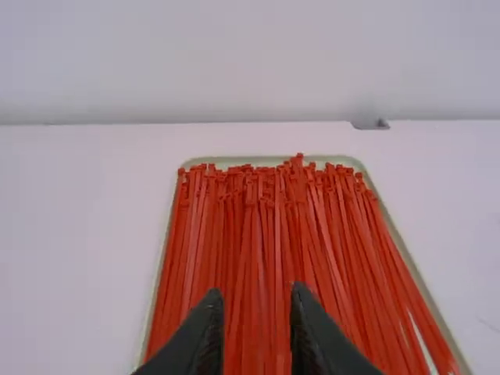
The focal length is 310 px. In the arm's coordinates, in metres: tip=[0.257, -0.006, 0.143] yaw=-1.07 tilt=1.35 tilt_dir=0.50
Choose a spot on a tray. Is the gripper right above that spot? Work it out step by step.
Tray: at (173, 202)
Going straight down, the gripper lands: below the image
Error right in the image ≈ -0.101 m
Error up in the image ≈ 0.230 m
Image right, in the arm's axes = (cos(yaw), sin(yaw)) = (cos(-1.07), sin(-1.07)) = (0.480, -0.877)
Image up, in the arm's axes = (-sin(yaw), cos(yaw)) = (0.877, 0.480)
Move = error right * image right + error up * image up = -0.101 * (0.480, -0.877) + 0.230 * (0.877, 0.480) = (0.153, 0.199) m
Target = tip + move = (0.257, -0.006) + (0.153, 0.199) = (0.410, 0.193) m
Length of the move = sqrt(0.153^2 + 0.199^2) = 0.251 m
Lined up (within 0.02 m)? 0.251 >= 0.02, so no
